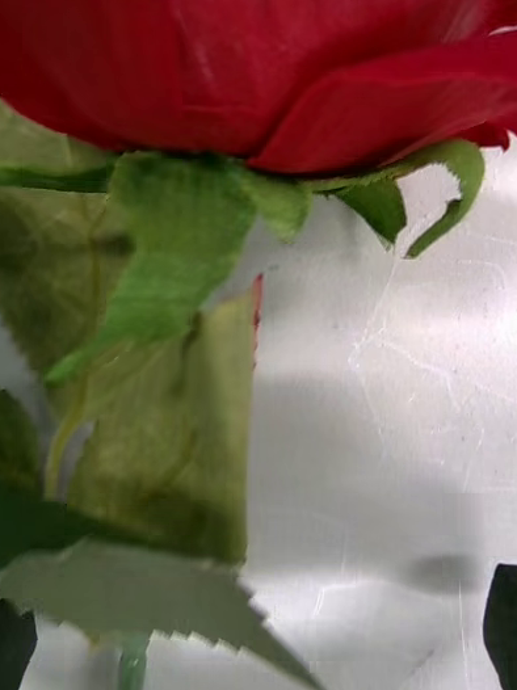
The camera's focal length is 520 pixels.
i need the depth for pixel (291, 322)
approx. 0.099 meters

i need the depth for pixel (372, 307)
approx. 0.099 meters

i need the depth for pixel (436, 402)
approx. 0.103 meters

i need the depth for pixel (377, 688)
approx. 0.112 meters

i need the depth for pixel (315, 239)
approx. 0.096 meters

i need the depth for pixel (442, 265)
approx. 0.099 meters

